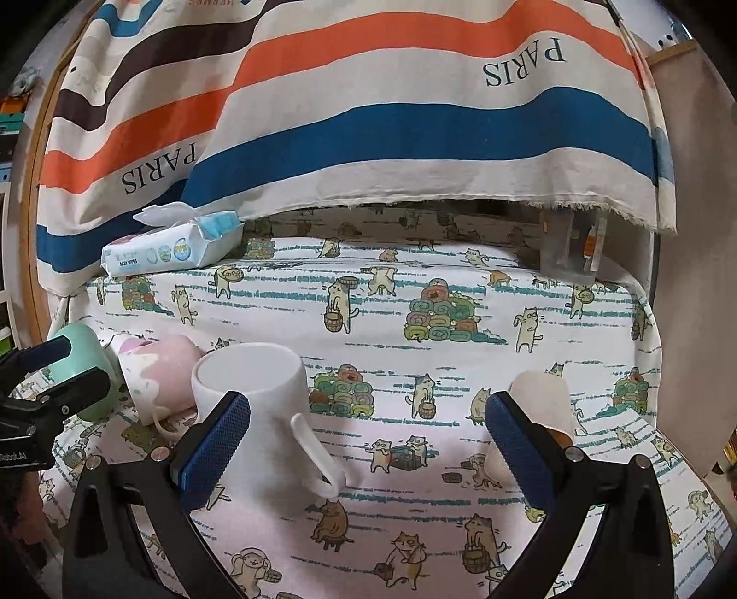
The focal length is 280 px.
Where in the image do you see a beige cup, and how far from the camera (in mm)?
(544, 405), 193 mm

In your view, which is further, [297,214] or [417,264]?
[297,214]

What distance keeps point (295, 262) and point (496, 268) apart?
227mm

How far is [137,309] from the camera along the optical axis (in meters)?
0.305

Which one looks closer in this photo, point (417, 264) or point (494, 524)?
point (494, 524)

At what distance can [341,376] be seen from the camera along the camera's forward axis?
302mm

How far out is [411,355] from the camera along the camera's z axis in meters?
0.286

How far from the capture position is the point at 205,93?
0.268 meters

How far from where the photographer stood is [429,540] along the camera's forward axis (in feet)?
0.469

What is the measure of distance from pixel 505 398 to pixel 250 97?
1.289ft

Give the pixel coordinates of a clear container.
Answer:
(571, 249)

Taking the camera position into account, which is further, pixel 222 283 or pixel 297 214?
pixel 297 214

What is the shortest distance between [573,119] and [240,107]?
0.370m

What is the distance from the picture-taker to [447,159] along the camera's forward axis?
0.263m

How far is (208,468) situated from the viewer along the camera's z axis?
0.068m

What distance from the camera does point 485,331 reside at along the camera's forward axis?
27.3cm

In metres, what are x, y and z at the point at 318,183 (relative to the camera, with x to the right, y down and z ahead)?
(-0.057, -0.146, 0.298)

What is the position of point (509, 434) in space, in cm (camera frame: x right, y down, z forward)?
(5.0, 4.4, 8.4)

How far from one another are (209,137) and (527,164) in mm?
427
